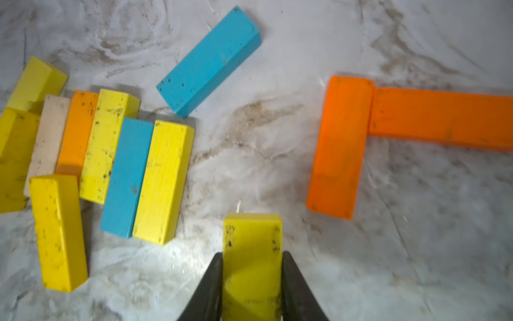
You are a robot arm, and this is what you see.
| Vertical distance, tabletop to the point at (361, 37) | 0.0 inches |
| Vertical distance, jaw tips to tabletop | 1.8 inches |
